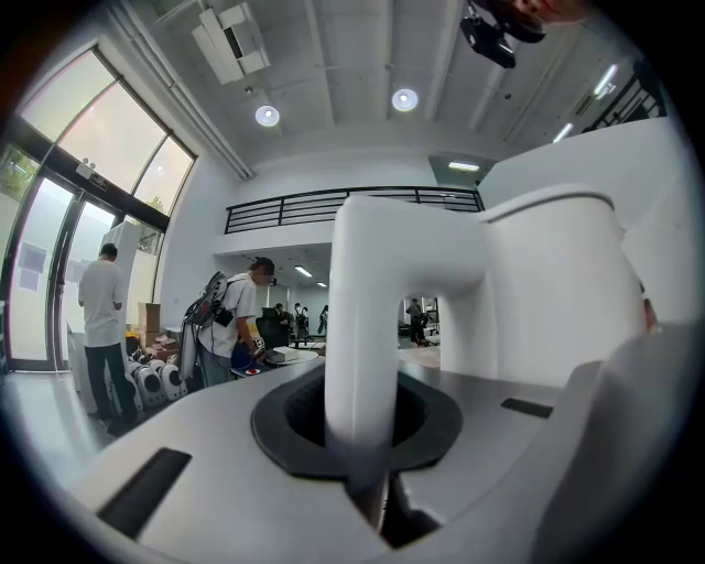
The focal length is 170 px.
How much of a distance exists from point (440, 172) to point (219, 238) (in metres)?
6.554

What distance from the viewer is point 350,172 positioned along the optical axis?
342.8cm

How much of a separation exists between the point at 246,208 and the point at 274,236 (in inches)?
52.55

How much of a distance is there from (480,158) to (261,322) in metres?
6.302

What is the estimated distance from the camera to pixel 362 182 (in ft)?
11.041

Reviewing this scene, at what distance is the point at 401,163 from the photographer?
3.416 metres

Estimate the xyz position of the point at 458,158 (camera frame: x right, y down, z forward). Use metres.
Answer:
(2.926, -3.308, 3.491)

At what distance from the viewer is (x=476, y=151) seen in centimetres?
326.2

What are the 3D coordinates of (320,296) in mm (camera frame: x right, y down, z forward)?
(-1347, 771, 6928)

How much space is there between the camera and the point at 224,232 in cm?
340.6

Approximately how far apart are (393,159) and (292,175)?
8.117 feet

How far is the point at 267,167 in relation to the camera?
11.845 ft

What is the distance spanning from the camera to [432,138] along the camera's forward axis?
336.9cm

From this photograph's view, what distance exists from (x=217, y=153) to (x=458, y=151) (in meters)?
6.051

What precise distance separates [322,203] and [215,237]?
260.9 cm

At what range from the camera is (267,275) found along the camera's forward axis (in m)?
1.420

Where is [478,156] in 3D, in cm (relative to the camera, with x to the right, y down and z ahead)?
(346.2, -333.3, 326.9)

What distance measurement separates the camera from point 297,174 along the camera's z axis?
3.505m
